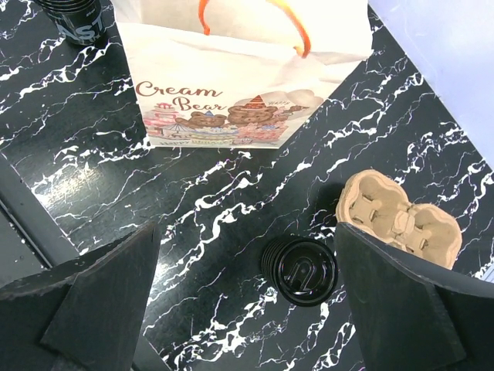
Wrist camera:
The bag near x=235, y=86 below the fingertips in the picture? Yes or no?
no
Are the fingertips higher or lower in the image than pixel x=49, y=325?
higher
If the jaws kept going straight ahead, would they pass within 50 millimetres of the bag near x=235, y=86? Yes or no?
yes
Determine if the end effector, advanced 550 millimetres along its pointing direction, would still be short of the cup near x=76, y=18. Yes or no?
no
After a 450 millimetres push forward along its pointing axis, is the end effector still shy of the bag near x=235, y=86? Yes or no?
no
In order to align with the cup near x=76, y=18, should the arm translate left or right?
left
